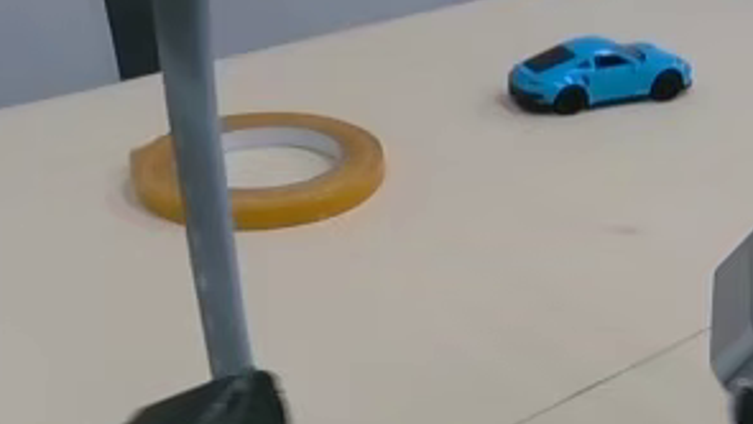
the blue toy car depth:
526 millimeters
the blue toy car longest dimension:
98 millimeters
